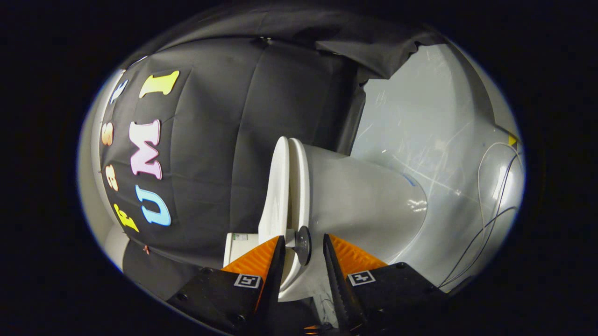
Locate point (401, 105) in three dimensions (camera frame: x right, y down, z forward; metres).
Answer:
(0.364, -0.293, 0.428)

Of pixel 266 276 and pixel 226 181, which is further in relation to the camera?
pixel 226 181

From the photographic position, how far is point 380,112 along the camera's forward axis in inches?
21.15

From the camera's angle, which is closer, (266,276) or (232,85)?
(266,276)

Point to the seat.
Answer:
[299, 186]

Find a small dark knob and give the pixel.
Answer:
(302,243)

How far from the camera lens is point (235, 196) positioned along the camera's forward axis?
2.296 ft

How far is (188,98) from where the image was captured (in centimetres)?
45.5

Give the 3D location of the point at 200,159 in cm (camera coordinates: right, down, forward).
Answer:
(-46.9, -7.6, 58.7)

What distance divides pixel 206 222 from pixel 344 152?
2.864 feet

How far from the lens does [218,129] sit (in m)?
0.563

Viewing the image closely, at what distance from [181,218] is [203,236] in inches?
7.62

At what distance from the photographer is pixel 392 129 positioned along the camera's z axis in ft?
1.576

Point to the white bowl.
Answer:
[365,200]

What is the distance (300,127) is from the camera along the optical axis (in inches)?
25.78

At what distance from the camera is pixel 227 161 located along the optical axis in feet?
2.057

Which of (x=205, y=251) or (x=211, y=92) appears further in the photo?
(x=205, y=251)

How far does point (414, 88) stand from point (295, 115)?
0.520 meters

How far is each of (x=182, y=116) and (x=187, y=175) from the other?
0.323 m

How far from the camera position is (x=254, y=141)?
62.7cm
